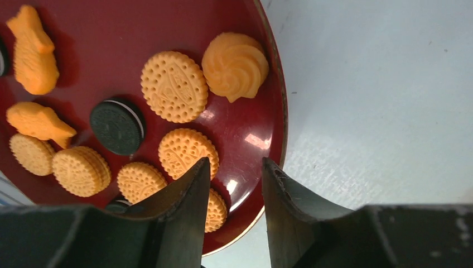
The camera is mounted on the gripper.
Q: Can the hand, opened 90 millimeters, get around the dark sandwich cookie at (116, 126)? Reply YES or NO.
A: YES
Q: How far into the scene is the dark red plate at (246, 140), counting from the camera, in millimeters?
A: About 167 millimeters
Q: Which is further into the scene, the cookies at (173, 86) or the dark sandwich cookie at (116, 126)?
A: The dark sandwich cookie
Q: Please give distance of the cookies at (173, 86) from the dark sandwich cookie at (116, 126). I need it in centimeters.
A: About 6.4 centimeters
